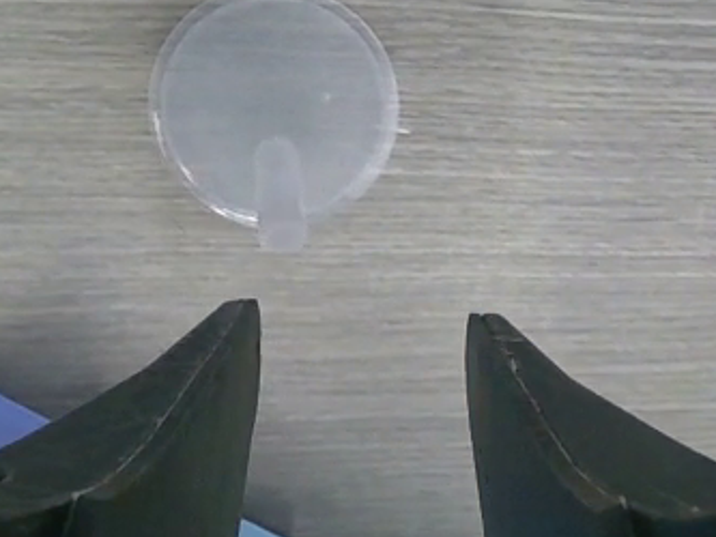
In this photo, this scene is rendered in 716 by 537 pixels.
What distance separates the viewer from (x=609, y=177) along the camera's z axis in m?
0.234

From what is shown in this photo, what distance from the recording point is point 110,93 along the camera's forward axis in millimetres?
212

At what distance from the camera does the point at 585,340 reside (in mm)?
252

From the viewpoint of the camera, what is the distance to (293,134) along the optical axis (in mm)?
221

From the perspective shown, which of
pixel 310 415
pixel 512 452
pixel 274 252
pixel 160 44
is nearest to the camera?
pixel 512 452

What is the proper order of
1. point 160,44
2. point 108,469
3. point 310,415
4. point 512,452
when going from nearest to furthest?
point 108,469 < point 512,452 < point 160,44 < point 310,415

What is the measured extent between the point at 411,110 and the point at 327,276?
0.169 ft

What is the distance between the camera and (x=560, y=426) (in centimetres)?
9.2

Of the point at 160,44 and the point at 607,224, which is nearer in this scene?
the point at 160,44

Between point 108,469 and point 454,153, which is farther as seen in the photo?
point 454,153

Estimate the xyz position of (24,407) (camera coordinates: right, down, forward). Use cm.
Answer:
(-9.4, 3.9, 24.1)

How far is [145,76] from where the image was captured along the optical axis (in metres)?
0.212

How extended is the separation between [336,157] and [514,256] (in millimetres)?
59

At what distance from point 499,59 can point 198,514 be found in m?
0.154

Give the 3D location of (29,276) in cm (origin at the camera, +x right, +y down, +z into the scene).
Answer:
(-8.9, 0.2, 22.8)

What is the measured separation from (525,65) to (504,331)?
11.1cm

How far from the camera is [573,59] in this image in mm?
220

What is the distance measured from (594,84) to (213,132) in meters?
0.102

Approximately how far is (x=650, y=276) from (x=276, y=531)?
139 millimetres

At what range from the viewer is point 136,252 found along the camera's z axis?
0.229 meters

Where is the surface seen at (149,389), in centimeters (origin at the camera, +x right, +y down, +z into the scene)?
(-2.6, 1.5, 10.5)

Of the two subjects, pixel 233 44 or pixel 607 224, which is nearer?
pixel 233 44

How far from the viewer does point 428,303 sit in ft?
0.796
